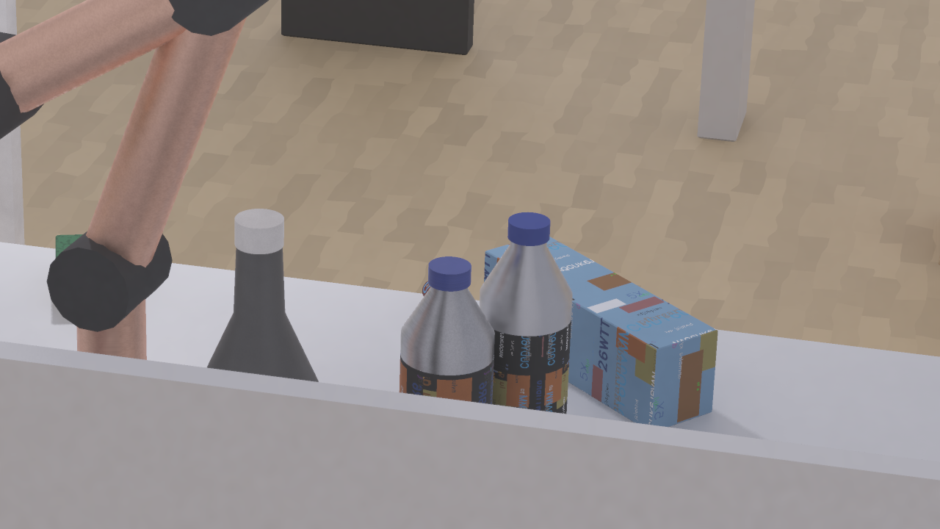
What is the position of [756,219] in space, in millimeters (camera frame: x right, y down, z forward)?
(436, -69, 4414)

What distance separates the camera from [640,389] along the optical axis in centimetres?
216.7

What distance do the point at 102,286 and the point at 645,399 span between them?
42.7 cm

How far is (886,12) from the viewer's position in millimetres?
5278

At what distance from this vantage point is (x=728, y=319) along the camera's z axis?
4092 millimetres

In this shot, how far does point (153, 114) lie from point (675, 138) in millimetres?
2813

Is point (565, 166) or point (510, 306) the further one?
point (565, 166)

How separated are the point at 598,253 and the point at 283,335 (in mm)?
2516

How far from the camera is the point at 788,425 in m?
2.187

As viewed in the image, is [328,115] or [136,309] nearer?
[136,309]

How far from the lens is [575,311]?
2211 millimetres

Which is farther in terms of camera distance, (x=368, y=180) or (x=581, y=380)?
(x=368, y=180)

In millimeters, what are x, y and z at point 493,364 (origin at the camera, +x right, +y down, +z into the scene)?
(17, 71, 2079)

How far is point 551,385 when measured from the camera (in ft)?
6.839

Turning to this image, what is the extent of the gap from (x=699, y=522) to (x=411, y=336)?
1.644 ft

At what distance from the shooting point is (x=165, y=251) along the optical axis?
204.1 centimetres

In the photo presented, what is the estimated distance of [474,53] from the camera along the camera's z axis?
502.4 cm

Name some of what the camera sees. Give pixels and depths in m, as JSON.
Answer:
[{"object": "bottle", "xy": [529, 319], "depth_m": 2.055}]
